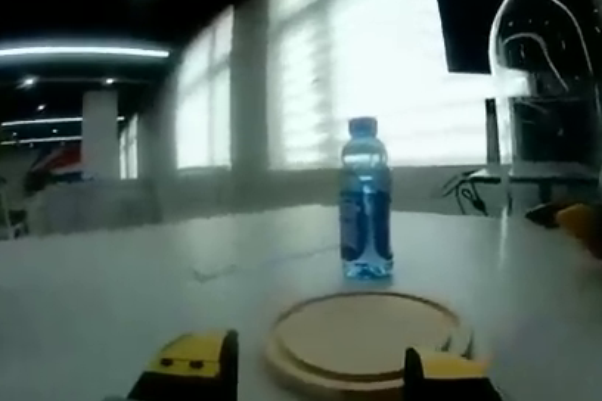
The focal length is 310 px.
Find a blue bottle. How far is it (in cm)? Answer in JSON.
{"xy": [365, 207], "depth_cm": 40.0}
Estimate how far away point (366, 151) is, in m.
0.396
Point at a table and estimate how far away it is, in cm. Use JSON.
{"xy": [68, 305], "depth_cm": 29.5}
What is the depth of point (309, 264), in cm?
52.3
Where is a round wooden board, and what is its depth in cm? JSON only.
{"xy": [362, 336], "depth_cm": 23.6}
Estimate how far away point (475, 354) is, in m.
0.211
